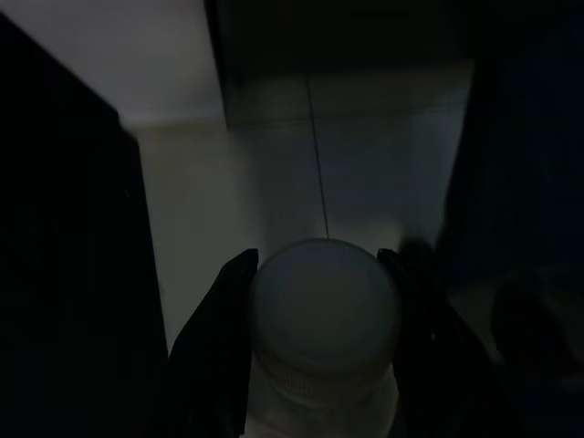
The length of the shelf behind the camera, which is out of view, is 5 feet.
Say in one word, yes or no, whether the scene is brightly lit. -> No
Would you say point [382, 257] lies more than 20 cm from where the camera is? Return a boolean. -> false
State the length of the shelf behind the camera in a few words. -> 5 feet
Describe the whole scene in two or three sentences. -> A pale container with a round, ridged lid sits between two dark gripper fingers at the bottom of a very dim view. Behind it is a pale floor with a thin dark line running across it, flanked by dark shapes on both sides.
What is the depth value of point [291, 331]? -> roughly 8.0 cm
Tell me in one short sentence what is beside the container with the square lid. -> The container's lid is round, not square, and dark gripper fingers are on either side of it.
